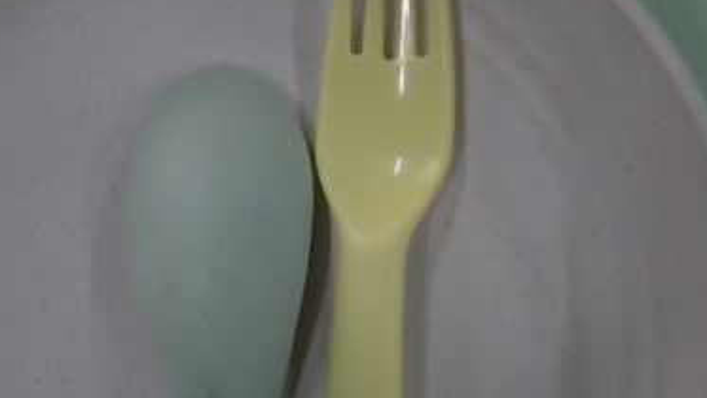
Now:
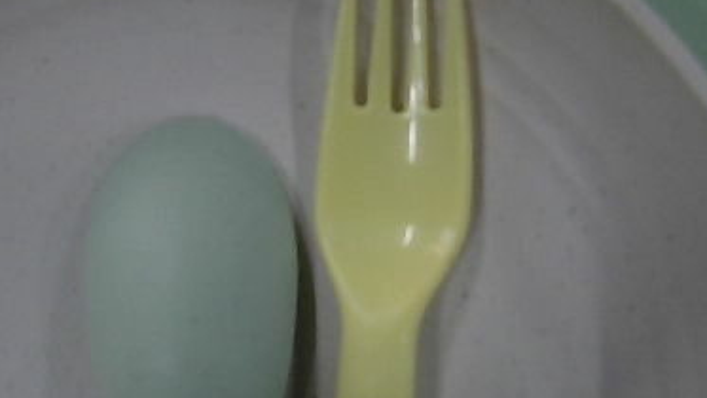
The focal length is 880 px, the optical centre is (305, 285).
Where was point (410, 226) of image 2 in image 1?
[399, 158]
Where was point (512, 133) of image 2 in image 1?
[490, 78]
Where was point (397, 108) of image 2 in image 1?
[388, 56]
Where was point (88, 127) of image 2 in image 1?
[115, 75]
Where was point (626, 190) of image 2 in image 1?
[588, 126]
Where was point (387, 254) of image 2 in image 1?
[380, 184]
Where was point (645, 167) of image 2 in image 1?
[603, 104]
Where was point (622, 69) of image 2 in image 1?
[582, 17]
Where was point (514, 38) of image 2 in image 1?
out of view
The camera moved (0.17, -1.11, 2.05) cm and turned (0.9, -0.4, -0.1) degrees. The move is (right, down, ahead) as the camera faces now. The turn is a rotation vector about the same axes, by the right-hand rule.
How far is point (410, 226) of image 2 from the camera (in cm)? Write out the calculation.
In image 1: (399, 158)
Lens distortion: small
Corrected for the turn = (399, 158) rotated by (-0.9, 0.4, 0.1) degrees = (405, 172)
Disparity in y = 172 - 226 = -54 px
Pixels from centre = 172 - 285 = -113 px
Depth = (focal length · move down - pixels from centre · move ahead) / disparity = (880 · (-1.11) - (-113) · 2.05) / (-54) = (-976.8 - (-231.65)) / (-54) = -745.15 / (-54) = 13.8 cm
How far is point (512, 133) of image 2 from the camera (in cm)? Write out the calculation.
In image 1: (490, 78)
Lens distortion: small
Corrected for the turn = (490, 78) rotated by (-0.9, 0.4, 0.1) degrees = (496, 93)
Disparity in y = 93 - 133 = -40 px
Pixels from centre = 93 - 285 = -192 px
Depth = (focal length · move down - pixels from centre · move ahead) / disparity = (880 · (-1.11) - (-192) · 2.05) / (-40) = (-976.8 - (-393.6)) / (-40) = -583.2 / (-40) = 14.6 cm
